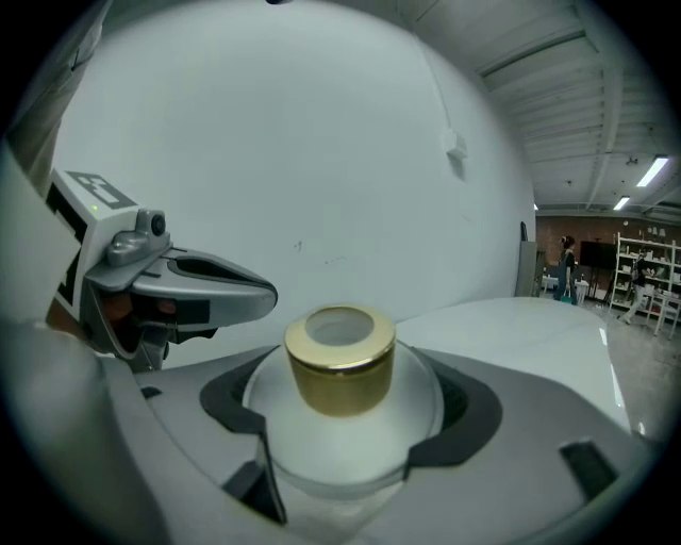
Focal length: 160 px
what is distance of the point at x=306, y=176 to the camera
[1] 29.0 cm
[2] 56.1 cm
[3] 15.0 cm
1

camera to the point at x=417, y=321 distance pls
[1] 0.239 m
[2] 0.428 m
2

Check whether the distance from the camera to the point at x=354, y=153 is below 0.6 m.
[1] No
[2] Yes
2

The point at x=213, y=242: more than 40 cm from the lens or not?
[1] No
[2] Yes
1

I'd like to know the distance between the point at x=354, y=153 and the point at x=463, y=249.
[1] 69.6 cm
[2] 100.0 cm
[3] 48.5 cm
3

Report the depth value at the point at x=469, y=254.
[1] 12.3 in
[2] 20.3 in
2

